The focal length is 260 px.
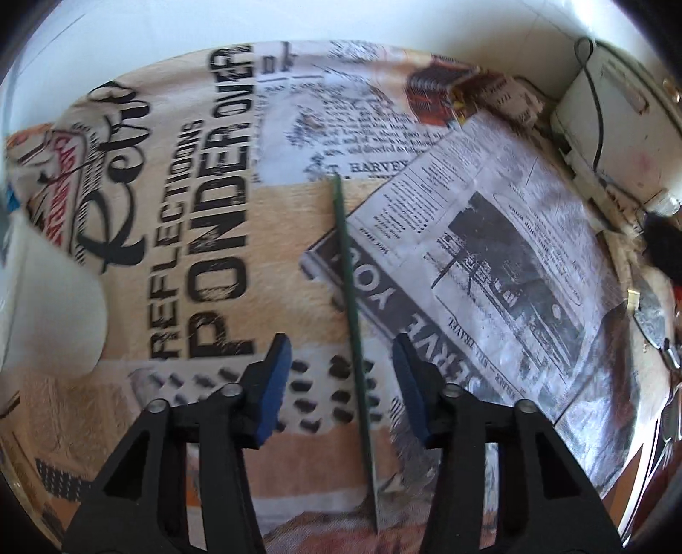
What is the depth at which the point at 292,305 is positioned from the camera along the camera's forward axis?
0.464 ft

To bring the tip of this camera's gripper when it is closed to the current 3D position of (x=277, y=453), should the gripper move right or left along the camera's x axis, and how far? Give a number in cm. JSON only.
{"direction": "left", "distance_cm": 3.4}

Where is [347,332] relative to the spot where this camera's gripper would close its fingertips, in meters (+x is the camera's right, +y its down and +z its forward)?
(0.003, -0.003, 0.009)

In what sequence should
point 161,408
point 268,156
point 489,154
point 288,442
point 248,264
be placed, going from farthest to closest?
point 489,154
point 268,156
point 248,264
point 288,442
point 161,408

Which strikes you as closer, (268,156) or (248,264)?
(248,264)

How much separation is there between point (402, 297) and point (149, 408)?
0.14 metres

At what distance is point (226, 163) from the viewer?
0.17m

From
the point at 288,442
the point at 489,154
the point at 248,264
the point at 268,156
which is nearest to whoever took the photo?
the point at 288,442

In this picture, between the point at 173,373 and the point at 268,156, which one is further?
the point at 268,156

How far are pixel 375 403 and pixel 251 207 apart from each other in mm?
140

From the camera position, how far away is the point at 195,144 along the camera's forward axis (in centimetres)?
17.8

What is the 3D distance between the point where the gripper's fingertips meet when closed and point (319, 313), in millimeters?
21

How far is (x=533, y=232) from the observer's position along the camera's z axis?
180 millimetres

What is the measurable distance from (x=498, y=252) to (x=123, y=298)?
26.4cm

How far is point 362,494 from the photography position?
0.351ft

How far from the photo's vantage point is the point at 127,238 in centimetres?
14.3

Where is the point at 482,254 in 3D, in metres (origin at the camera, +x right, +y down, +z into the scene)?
(0.099, -0.014, 0.165)

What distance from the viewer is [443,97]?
0.24 meters

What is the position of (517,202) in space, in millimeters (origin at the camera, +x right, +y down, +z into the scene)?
(158, -65, 191)

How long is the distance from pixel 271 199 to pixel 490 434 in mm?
171

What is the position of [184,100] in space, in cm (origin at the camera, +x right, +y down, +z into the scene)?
(-16.5, -18.3, 19.3)

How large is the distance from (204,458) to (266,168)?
0.18 metres

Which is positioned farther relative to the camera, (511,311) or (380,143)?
(380,143)

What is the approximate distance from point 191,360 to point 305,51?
0.852 feet

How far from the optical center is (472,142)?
0.21 m

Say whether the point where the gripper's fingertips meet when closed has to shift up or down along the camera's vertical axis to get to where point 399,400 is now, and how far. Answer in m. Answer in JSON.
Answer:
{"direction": "down", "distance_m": 0.034}

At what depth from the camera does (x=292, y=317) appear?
5.48 inches
